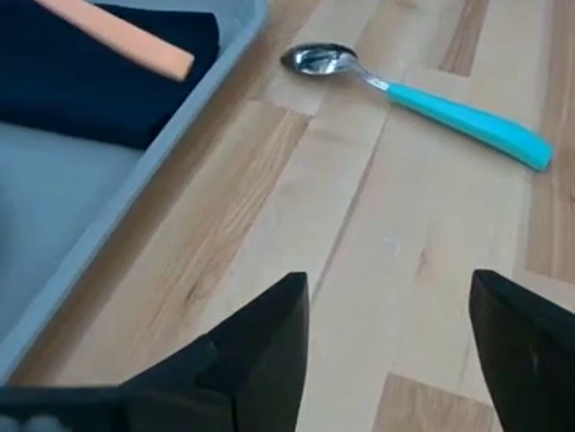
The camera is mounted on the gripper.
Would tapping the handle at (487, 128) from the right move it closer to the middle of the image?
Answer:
yes
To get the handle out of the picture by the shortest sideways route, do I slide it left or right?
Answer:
right
